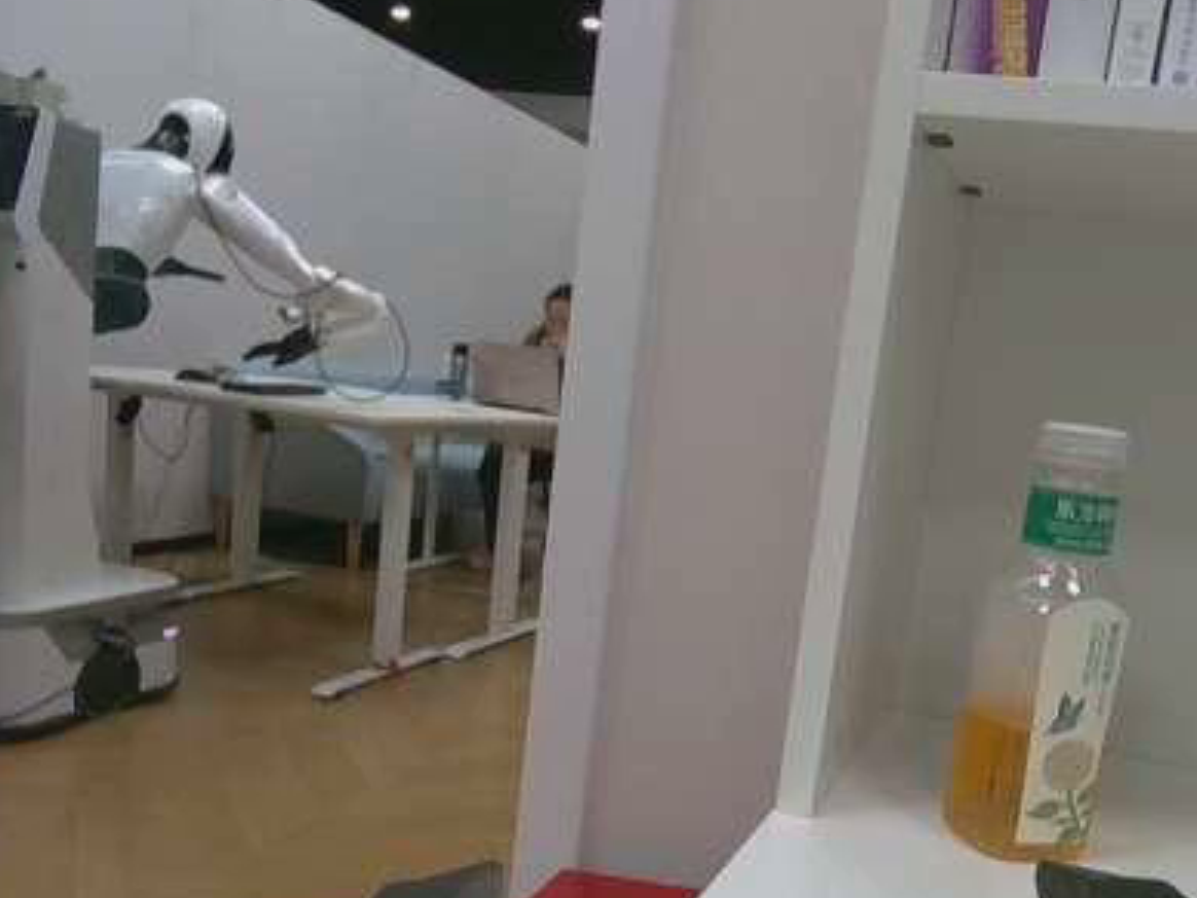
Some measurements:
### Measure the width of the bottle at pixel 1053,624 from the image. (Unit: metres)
Approximately 0.064 m.

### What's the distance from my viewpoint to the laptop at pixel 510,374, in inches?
Depth: 174.3 in.

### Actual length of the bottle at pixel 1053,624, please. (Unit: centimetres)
20.1 cm.

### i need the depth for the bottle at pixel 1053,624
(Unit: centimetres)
Maybe 54.2 cm.

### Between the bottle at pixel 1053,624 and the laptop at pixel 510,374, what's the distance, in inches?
My estimate is 160.5 in.

